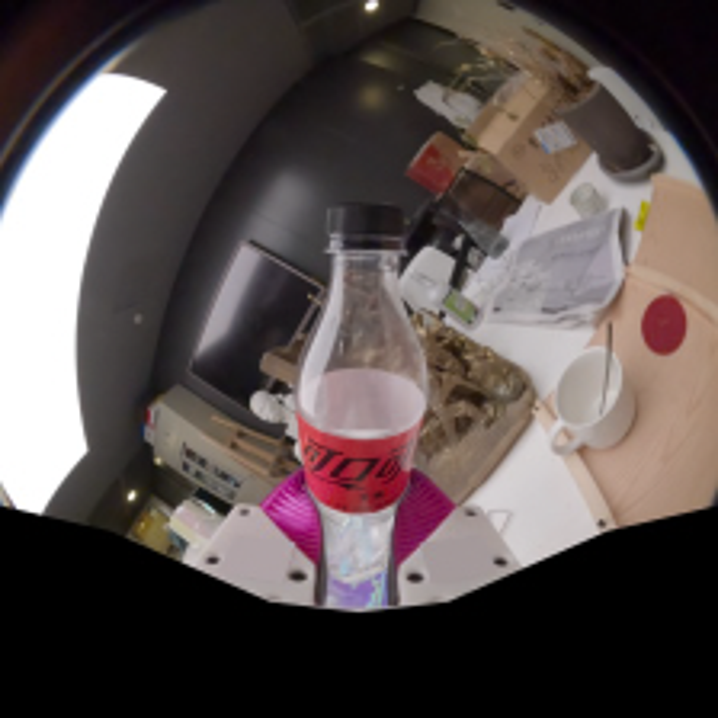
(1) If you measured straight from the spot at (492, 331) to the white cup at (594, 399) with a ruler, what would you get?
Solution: The direct distance between the spot at (492, 331) and the white cup at (594, 399) works out to 0.38 meters.
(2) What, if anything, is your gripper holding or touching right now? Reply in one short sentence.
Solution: My gripper is holding a clear plastic bottle with a black cap and a red label.
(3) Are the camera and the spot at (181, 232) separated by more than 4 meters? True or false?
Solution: false
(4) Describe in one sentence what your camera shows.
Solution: A fisheye view shows a gripper with magenta pads around a partly filled, red-labelled bottle, with a cluttered table behind it holding a white mug, printed paper and cardboard boxes, and a dark wall and a bright panel further back.
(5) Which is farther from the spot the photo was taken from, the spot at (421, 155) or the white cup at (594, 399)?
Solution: Of the two, the spot at (421, 155) and the white cup at (594, 399), the farther is the spot at (421, 155).
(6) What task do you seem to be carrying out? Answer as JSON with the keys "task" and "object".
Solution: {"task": "gripping an item, perhaps to pick it up or move it", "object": "plastic bottle"}
